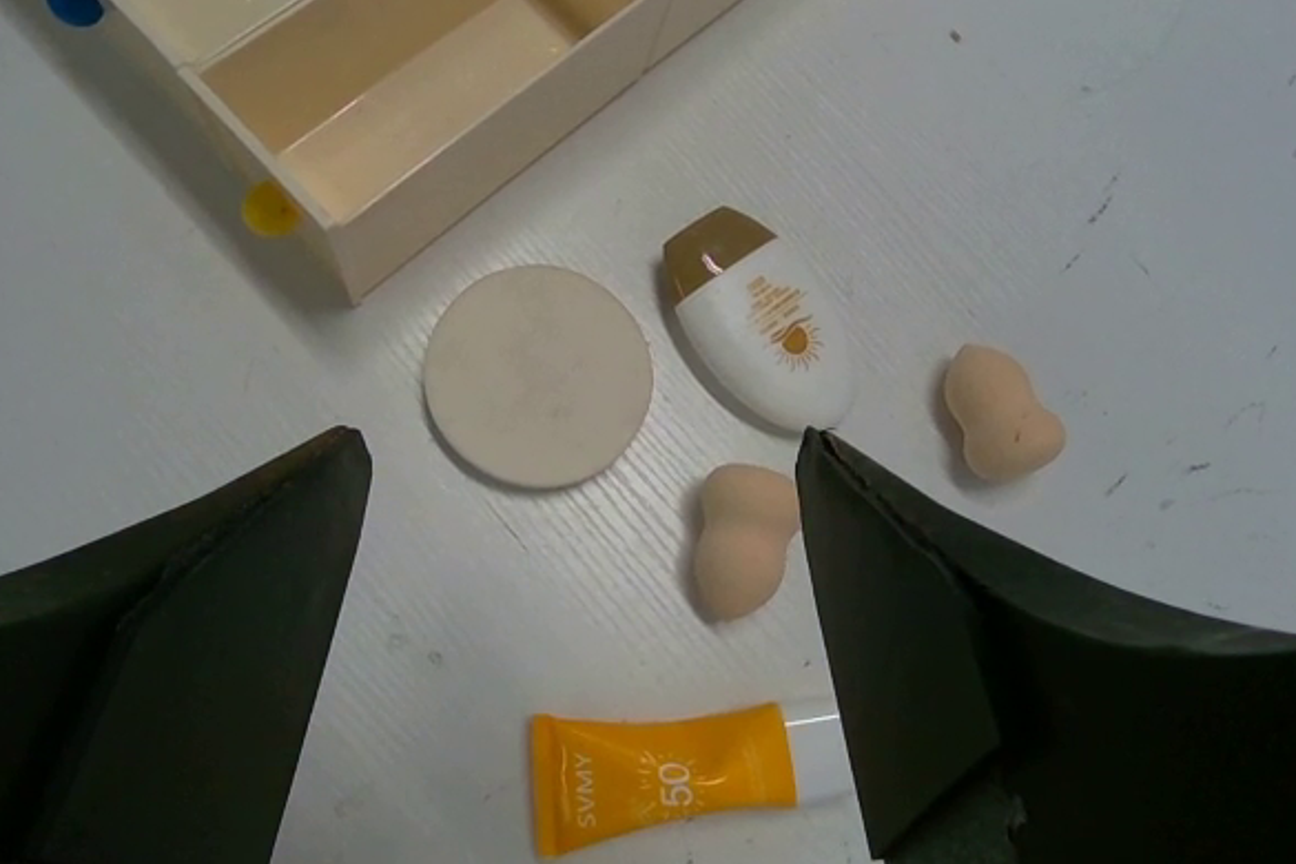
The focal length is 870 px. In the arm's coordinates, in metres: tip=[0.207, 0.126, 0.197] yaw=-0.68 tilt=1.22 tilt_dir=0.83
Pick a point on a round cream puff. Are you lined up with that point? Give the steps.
Round cream puff: at (539, 375)
Where the gripper would land if lowered straight down: (514, 556)
Gap right in the picture ≈ 0.006 m
Gap up in the picture ≈ 0.068 m
Picture right, in the arm's axes = (cos(yaw), sin(yaw)) = (cos(-0.68), sin(-0.68)) = (0.778, -0.629)
Picture up, in the arm's axes = (-sin(yaw), cos(yaw)) = (0.629, 0.778)
Move = gap right × picture right + gap up × picture up = 0.006 × (0.778, -0.629) + 0.068 × (0.629, 0.778) = (0.047, 0.049) m
Target = tip + move = (0.207, 0.126) + (0.047, 0.049) = (0.254, 0.175) m
Distance to move = √(0.047² + 0.049²) = 0.068 m
Lined up (within 0.02 m)? 0.068 ≥ 0.02, so no
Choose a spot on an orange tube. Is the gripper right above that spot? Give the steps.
Orange tube: at (663, 778)
Where the gripper would land if lowered straight down: (514, 556)
Gap right in the picture ≈ 0.052 m
Gap up in the picture ≈ -0.074 m
Picture right, in the arm's axes = (cos(yaw), sin(yaw)) = (cos(-0.68), sin(-0.68)) = (0.778, -0.629)
Picture up, in the arm's axes = (-sin(yaw), cos(yaw)) = (0.629, 0.778)
Move = gap right × picture right + gap up × picture up = 0.052 × (0.778, -0.629) + (-0.074) × (0.629, 0.778) = (-0.006, -0.090) m
Target = tip + move = (0.207, 0.126) + (-0.006, -0.090) = (0.201, 0.036) m
Distance to move = √((-0.006)² + (-0.090)²) = 0.090 m
Lined up (within 0.02 m)? 0.090 ≥ 0.02, so no
